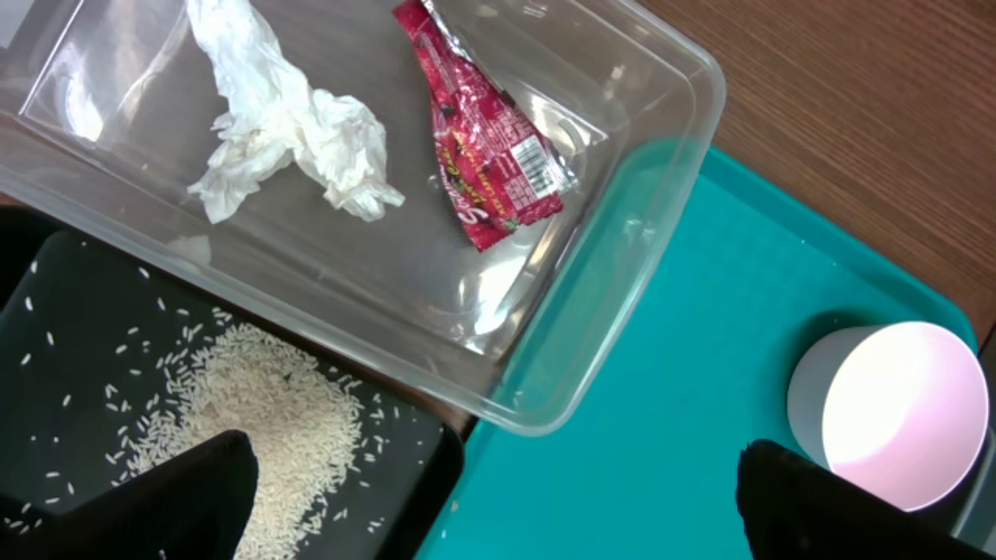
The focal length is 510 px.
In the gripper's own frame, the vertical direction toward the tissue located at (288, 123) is up.
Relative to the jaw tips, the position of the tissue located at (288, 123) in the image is higher.
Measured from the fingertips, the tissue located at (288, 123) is 0.209 m away.
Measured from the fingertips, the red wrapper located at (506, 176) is 0.211 m away.
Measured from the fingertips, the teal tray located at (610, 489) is 0.273 m away.
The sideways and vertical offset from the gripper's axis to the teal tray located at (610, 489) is 0.075 m right and 0.200 m down.
